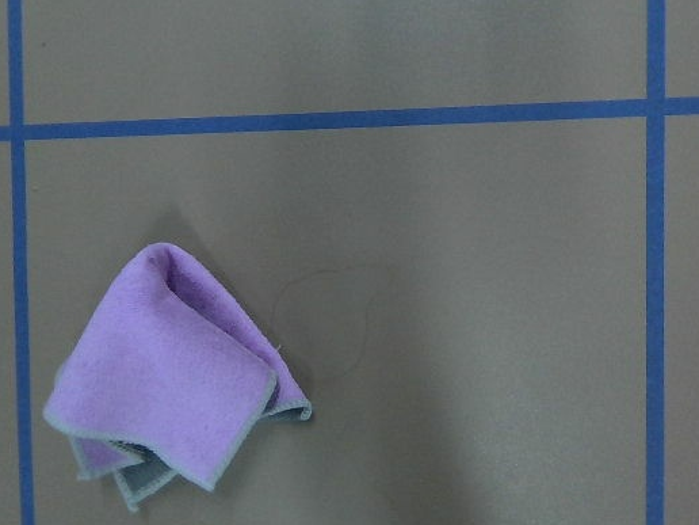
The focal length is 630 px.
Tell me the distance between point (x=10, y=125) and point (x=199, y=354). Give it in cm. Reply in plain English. I get 21.2 cm.
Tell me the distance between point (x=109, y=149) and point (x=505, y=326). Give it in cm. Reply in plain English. I get 27.6 cm.
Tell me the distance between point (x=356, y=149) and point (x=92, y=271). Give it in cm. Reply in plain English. I get 19.2 cm.
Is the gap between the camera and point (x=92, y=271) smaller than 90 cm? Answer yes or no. Yes.
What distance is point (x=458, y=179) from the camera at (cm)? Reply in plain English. It's 37.3 cm away.
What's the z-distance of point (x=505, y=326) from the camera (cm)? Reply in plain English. Close to 37.4 cm.
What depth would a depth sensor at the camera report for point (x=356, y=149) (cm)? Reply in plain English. 38.2 cm, roughly.
